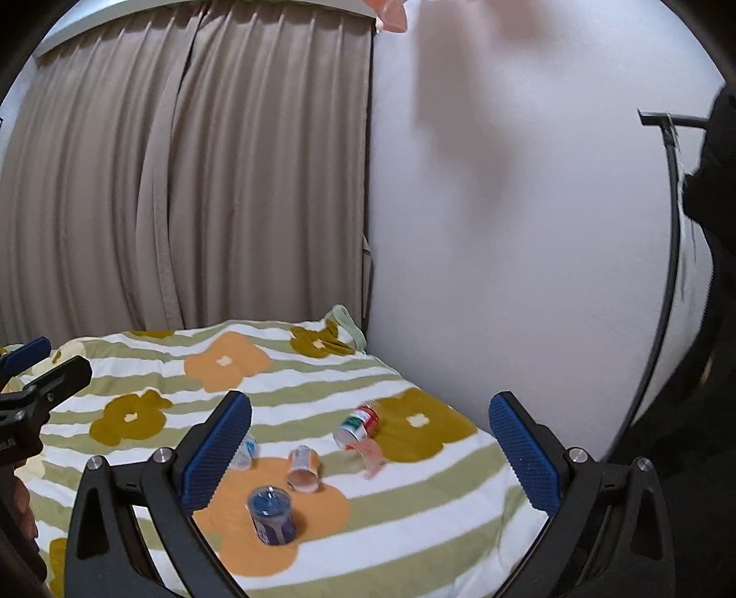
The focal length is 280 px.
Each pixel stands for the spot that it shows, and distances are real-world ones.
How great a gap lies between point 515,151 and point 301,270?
858mm

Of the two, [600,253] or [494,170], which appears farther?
[494,170]

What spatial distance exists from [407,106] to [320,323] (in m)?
0.842

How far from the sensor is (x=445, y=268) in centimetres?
75.2

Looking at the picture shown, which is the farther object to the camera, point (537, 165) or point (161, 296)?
point (161, 296)

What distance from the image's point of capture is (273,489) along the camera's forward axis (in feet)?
1.070

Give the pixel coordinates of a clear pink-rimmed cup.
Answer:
[371, 453]

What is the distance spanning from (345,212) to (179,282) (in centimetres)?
70.7

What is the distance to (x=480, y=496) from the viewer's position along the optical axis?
395 mm

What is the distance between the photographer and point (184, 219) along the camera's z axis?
0.838 meters

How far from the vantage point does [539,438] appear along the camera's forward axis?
0.249 feet

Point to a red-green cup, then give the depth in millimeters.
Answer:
[358,426], 532 millimeters

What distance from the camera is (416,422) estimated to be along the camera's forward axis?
61.5 cm

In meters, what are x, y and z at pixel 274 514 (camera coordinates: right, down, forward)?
(-0.125, 0.267, 0.285)

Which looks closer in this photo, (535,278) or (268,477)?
(268,477)

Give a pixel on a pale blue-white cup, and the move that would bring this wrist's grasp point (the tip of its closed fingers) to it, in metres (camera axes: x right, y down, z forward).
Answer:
(246, 453), offset (-0.233, 0.234, 0.321)

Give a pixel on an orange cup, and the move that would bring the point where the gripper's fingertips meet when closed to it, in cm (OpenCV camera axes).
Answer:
(305,469), offset (-10.7, 22.4, 27.4)

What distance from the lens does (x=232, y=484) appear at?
15.77 inches

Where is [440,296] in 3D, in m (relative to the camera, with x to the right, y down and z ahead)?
(0.199, -0.038, 0.789)

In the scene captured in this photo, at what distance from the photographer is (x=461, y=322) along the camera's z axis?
2.394 feet

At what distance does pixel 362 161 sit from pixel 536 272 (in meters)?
0.760
